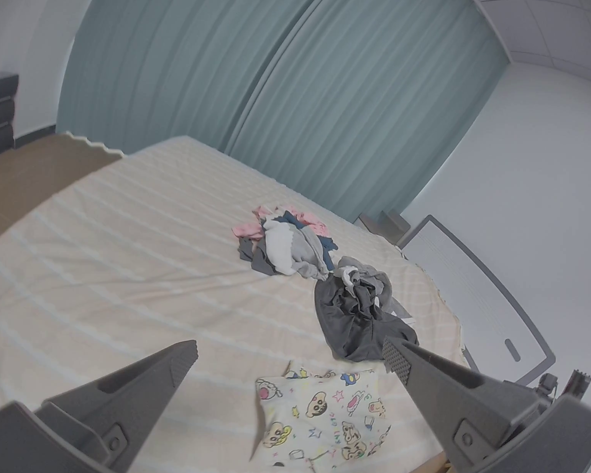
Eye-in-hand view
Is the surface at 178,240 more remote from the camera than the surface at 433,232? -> no
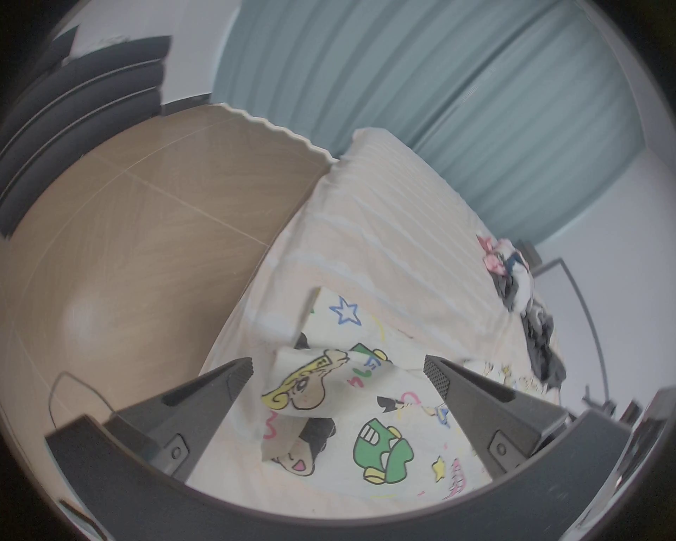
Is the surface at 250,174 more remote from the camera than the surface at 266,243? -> yes
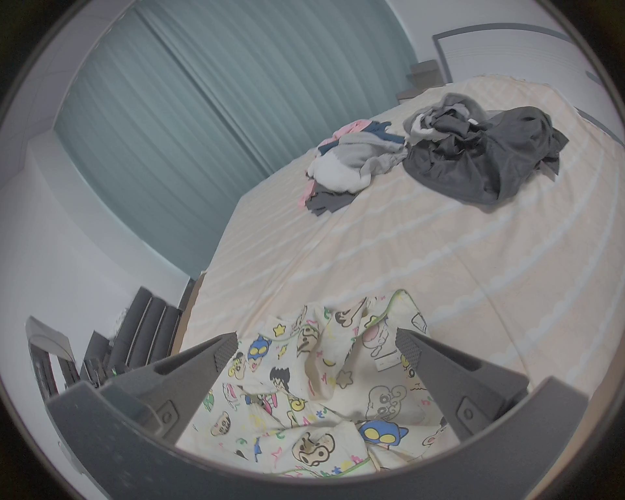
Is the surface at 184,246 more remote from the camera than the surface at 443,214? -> yes
